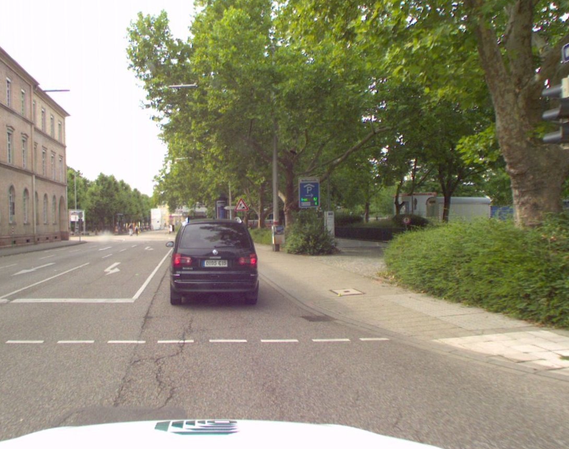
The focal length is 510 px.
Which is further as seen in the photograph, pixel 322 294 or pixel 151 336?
pixel 322 294

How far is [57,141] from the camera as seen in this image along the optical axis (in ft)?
156

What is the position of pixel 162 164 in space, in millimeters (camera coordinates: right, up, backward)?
(-15522, 7299, -60805)

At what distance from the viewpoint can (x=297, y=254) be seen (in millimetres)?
23228

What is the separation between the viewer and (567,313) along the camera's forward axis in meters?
7.71

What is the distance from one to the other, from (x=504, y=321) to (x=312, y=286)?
5261mm

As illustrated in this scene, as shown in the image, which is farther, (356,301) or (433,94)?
(356,301)

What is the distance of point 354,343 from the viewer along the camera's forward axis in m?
7.13

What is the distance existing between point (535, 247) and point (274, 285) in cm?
654

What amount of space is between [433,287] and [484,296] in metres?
1.55

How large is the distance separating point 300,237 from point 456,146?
14.3m

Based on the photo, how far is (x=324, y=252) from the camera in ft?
78.1

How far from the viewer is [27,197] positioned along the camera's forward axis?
123 ft

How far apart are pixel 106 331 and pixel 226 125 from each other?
60.6 feet

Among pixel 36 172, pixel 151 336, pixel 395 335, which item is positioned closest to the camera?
pixel 151 336

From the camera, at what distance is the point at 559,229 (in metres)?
8.78

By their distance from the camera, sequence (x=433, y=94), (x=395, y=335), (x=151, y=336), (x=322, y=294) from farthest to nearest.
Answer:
(x=322, y=294) > (x=433, y=94) > (x=395, y=335) > (x=151, y=336)

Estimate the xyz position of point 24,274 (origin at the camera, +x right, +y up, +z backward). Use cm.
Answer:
(-841, -161, -1494)

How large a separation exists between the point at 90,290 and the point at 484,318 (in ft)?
27.9

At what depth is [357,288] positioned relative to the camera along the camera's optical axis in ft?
40.3

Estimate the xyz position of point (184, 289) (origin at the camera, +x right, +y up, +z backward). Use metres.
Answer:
(-1.88, -1.17, -8.98)

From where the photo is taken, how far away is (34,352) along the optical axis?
6.00 m

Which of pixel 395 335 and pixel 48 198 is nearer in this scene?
pixel 395 335
